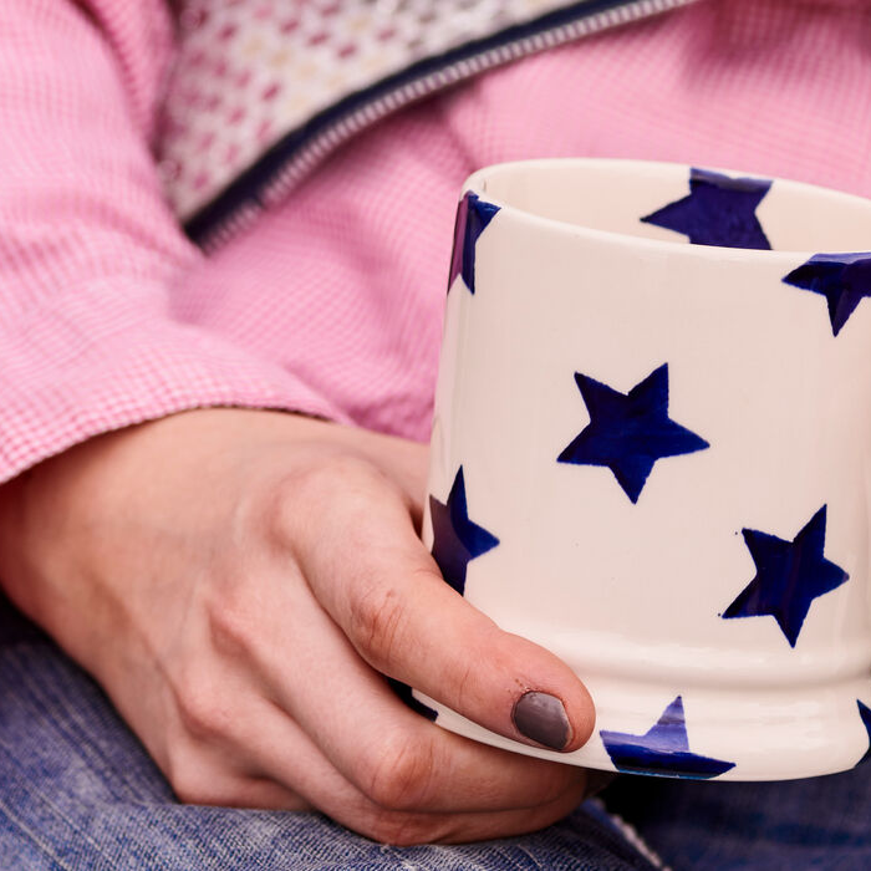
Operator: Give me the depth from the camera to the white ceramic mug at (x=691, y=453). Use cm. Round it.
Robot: It's roughly 32 cm from the lens.
